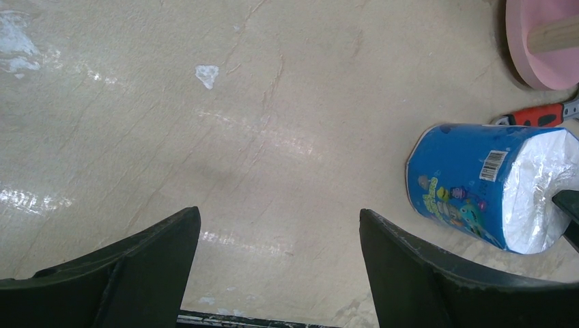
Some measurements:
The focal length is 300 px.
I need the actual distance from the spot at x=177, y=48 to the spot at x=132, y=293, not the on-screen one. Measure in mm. roughly 175 mm
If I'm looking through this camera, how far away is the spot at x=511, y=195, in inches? roughly 9 in
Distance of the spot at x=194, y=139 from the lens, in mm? roughly 220 mm
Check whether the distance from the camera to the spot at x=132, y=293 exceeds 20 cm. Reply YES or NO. NO
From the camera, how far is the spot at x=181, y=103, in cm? roughly 21 cm
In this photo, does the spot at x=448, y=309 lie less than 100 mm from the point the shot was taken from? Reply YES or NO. YES
